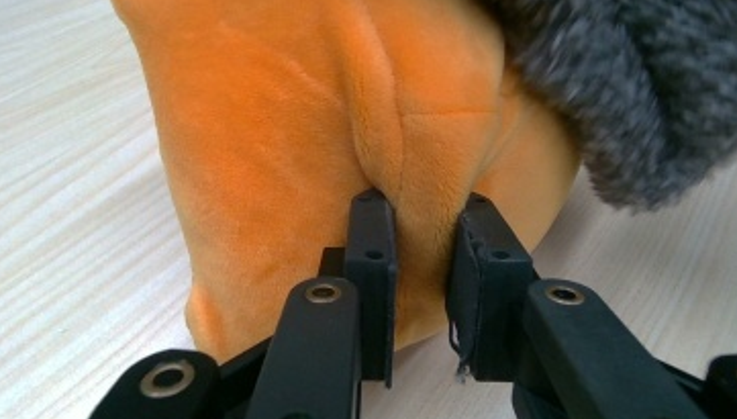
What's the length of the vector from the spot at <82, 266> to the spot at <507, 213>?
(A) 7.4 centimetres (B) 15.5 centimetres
B
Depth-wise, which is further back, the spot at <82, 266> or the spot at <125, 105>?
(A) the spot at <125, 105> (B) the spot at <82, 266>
A
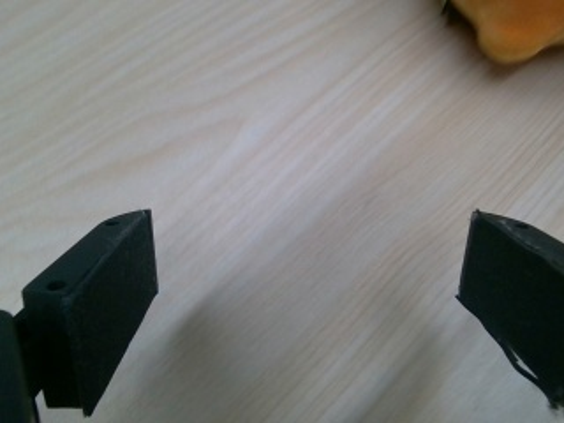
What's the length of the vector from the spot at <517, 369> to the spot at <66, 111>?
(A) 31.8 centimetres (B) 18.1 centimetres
B
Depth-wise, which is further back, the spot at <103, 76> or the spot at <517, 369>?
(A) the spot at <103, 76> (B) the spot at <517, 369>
A
